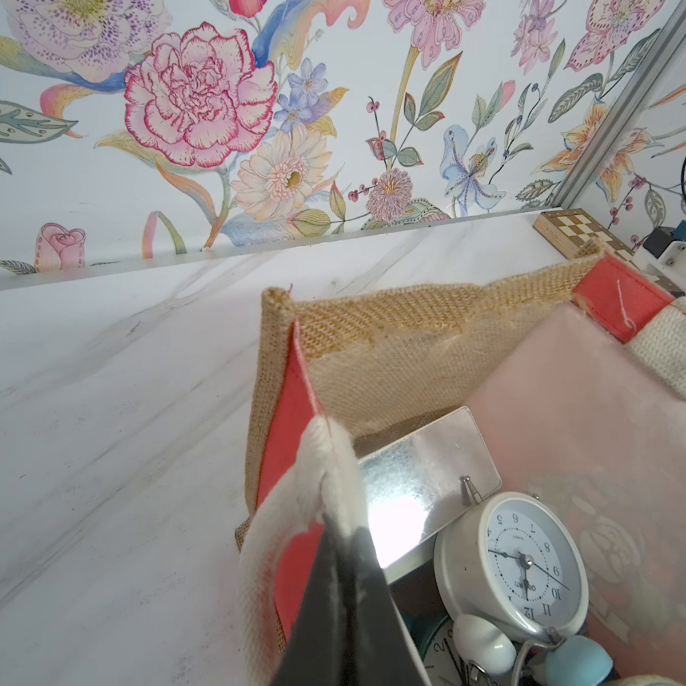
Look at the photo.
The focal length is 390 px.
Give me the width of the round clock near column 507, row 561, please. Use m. Approximately 0.083 metres
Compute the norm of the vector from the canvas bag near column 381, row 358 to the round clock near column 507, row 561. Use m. Approximately 0.134 metres
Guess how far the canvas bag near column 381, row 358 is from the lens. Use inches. Approximately 7.1 inches
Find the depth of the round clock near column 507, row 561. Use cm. Approximately 21.4 centimetres
